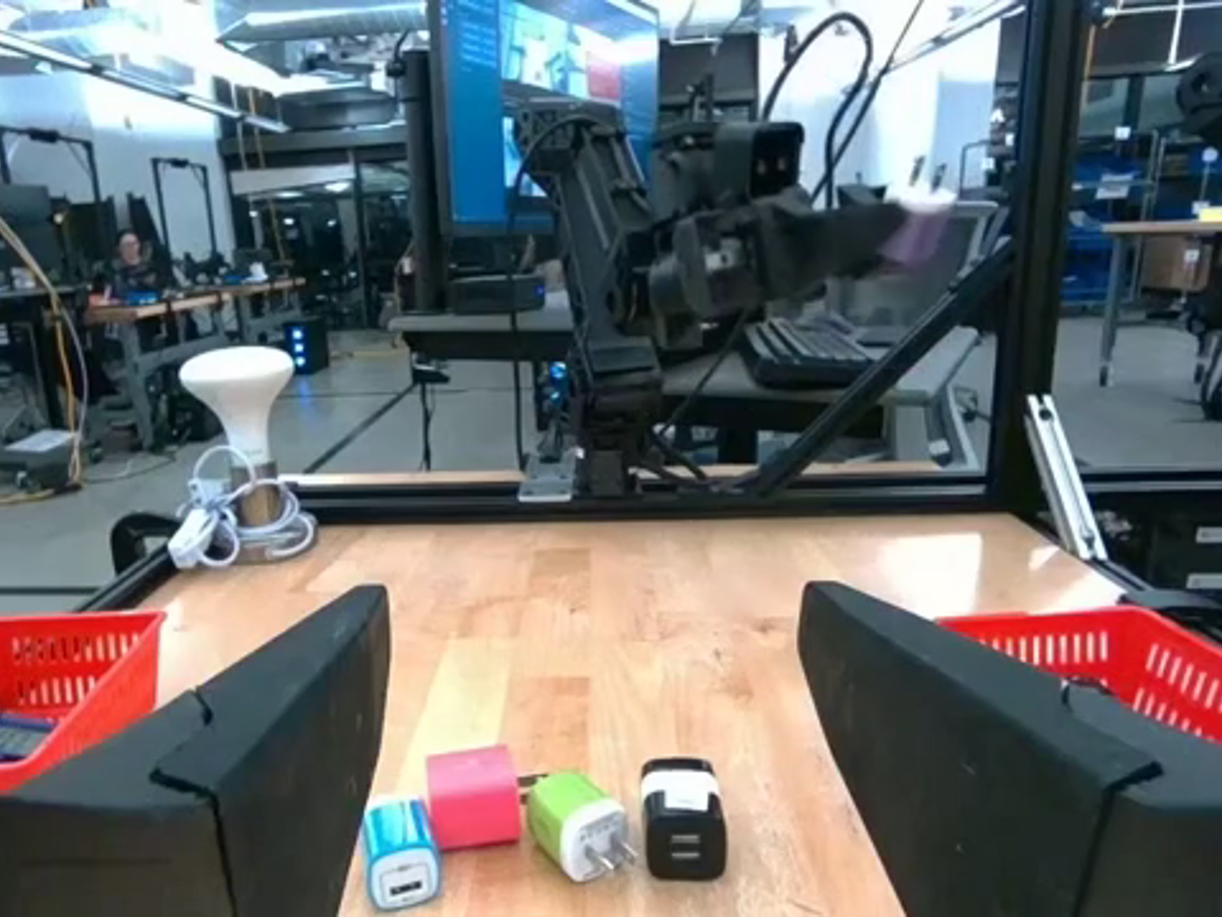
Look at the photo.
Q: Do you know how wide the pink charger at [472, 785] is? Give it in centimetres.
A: Around 3.9 cm
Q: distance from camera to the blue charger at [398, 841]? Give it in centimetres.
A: Around 34.0 cm
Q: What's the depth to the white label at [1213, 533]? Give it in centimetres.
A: Around 70.5 cm
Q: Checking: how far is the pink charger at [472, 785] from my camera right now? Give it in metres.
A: Around 0.365 m
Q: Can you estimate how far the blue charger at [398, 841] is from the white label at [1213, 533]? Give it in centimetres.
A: Around 75.3 cm
